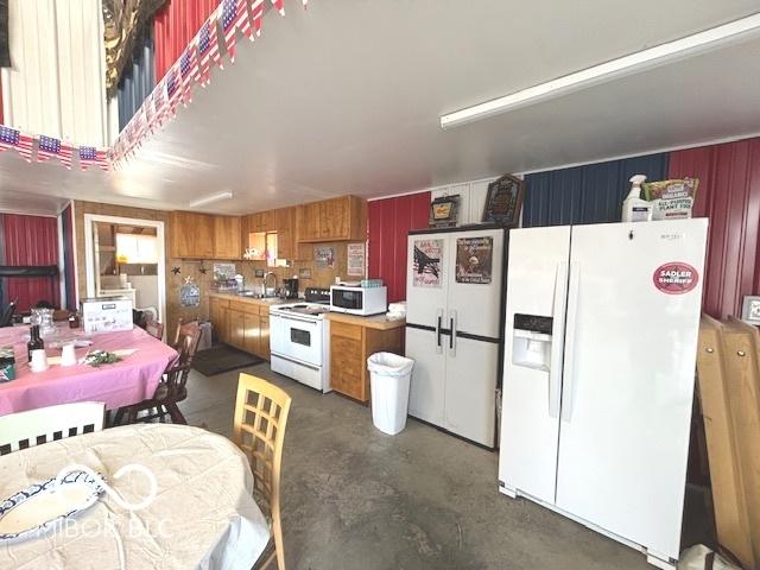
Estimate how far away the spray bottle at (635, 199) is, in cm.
172.9
